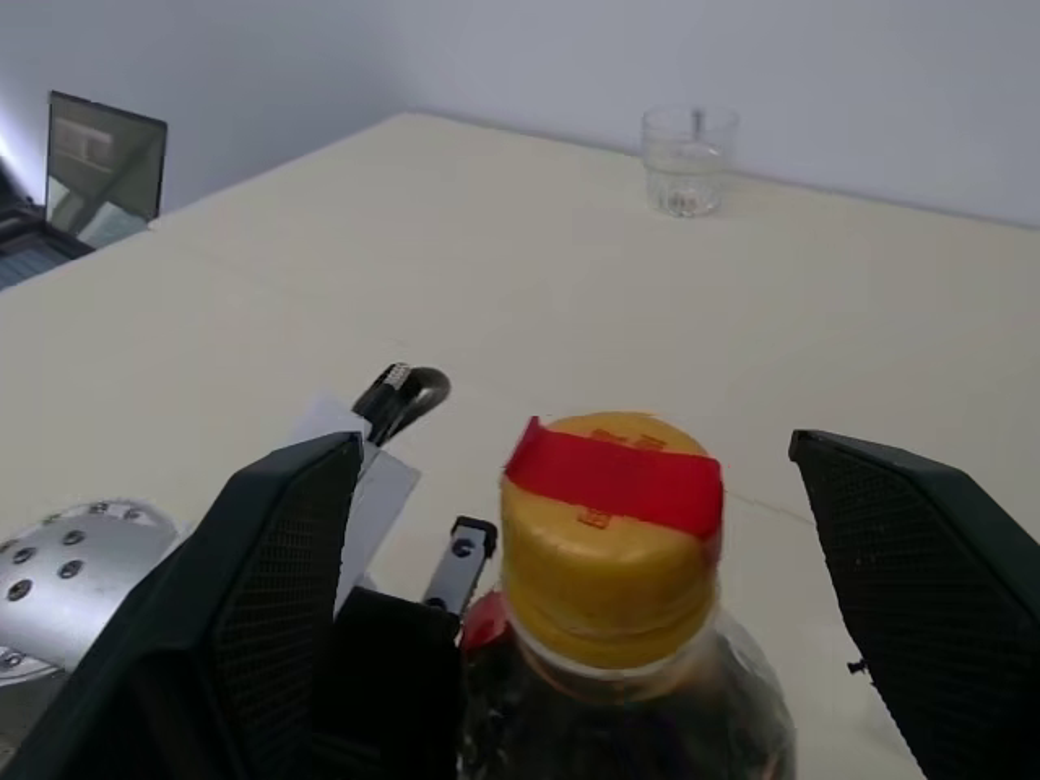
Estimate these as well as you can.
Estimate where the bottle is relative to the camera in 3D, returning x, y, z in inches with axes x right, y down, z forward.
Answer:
(0.5, 1.4, 3.2)
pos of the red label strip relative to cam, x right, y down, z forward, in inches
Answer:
(0.8, 0.5, 3.3)
